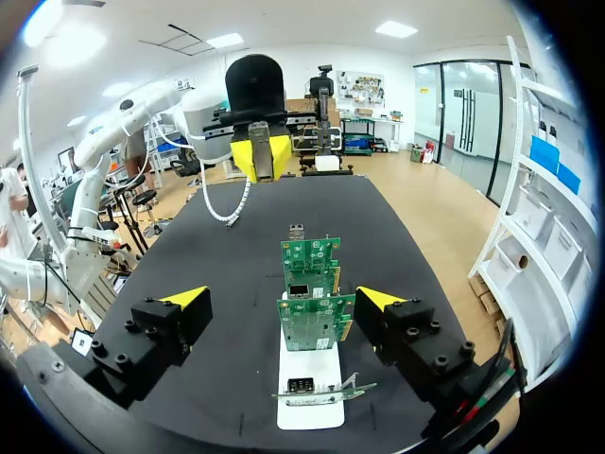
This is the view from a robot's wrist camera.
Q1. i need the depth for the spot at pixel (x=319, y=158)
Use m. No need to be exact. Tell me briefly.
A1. Depth: 2.3 meters.

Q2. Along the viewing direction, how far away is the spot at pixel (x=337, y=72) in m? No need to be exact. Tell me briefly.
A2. Its depth is about 3.1 meters.

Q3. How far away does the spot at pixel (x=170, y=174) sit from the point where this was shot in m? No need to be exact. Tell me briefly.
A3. Somewhere near 4.0 meters.

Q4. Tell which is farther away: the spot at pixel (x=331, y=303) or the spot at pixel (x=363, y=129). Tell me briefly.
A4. My answer is the spot at pixel (x=363, y=129).

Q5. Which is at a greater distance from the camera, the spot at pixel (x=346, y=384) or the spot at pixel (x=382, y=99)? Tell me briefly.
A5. The spot at pixel (x=382, y=99) lies farther out.

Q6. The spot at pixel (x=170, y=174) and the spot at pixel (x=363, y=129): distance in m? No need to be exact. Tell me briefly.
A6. 4.4 meters or so.

